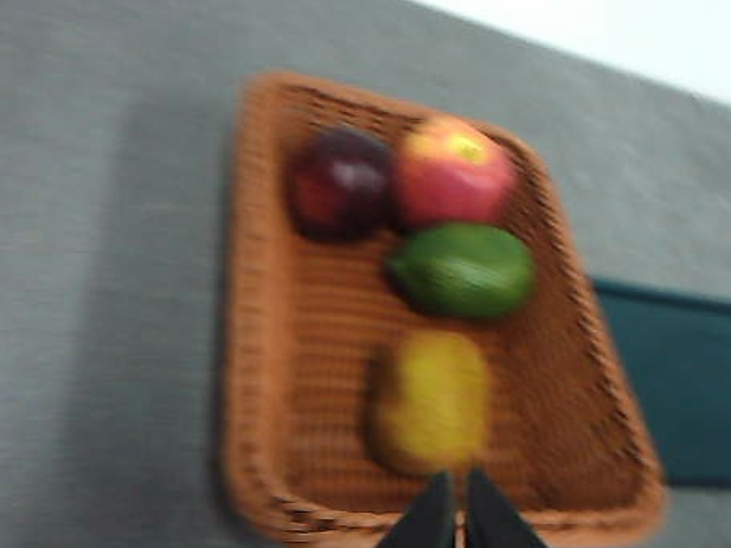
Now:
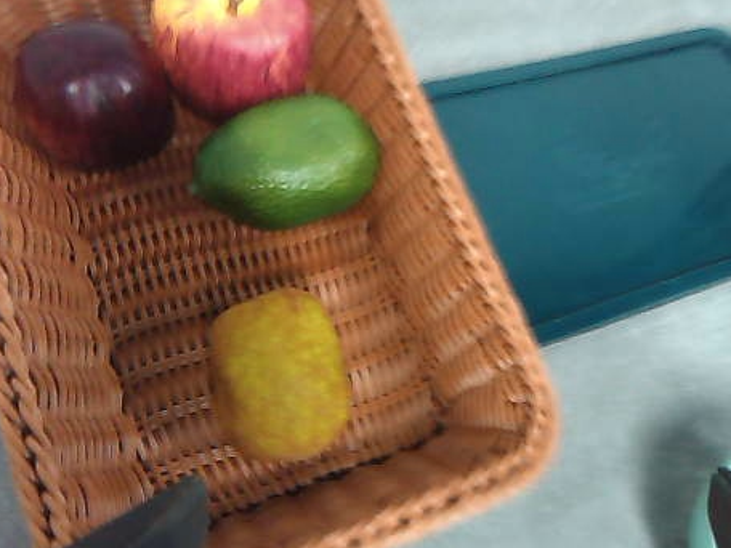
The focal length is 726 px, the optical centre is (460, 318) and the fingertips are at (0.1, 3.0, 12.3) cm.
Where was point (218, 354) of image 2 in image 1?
[398, 358]
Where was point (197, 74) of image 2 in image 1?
[423, 188]
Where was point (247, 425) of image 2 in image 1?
[406, 416]
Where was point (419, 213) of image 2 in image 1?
[555, 329]
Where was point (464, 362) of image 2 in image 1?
[575, 449]
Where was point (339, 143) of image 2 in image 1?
[512, 258]
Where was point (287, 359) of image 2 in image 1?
[453, 376]
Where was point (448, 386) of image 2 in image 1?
[553, 474]
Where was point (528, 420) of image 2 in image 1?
[635, 490]
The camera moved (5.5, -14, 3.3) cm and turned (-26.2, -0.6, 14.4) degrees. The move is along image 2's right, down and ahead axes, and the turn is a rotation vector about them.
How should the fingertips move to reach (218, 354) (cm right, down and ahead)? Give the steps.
Same point in image 1: (398, 358)
Lens distortion: small
Without the rotation = (398, 358) rotated by (26.2, 0.6, -14.4) degrees = (370, 28)
Shift in y = 28 − 354 = -326 px
Pixels from centre = 28 − 318 = -290 px
Depth = (focal length × move down − pixels from centre × move ahead) / shift = (726 × (-14) − (-290) × 3.3) / (-326) = (-10164 − (-957)) / (-326) = -9207 / (-326) = 28.2 cm
Right of the camera = (x − centre x) × depth / focal length = (218 − 460) × 28.2 / 726 = -9.4 cm
Down from the camera = (y − centre y) × depth / focal length = (354 − 318) × 28.2 / 726 = 1.4 cm
From the fingertips = (right, down, depth) − fingertips = (-9.4, 1.4, 28.2) − (0.1, 3.0, 12.3) = (-9.5, -1.6, 15.9) cm
Between the fingers? no
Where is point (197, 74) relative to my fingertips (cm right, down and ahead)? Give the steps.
Same point in image 1: (423, 188)
Lens distortion: small
Without the rotation = (423, 188) rotated by (26.2, 0.6, -14.4) degrees = (337, -195)
Shift in y = -195 − 74 = -269 px
Pixels from centre = -195 − 318 = -513 px
Depth = (focal length × move down − pixels from centre × move ahead) / shift = (726 × (-14) − (-513) × 3.3) / (-269) = (-10164 − (-1692.9)) / (-269) = -8471.1 / (-269) = 31.5 cm
Right of the camera = (x − centre x) × depth / focal length = (197 − 460) × 31.5 / 726 = -11.4 cm
Down from the camera = (y − centre y) × depth / focal length = (74 − 318) × 31.5 / 726 = -10.6 cm
From the fingertips = (right, down, depth) − fingertips = (-11.4, -10.6, 31.5) − (0.1, 3.0, 12.3) = (-11.5, -13.6, 19.2) cm
Between the fingers? no
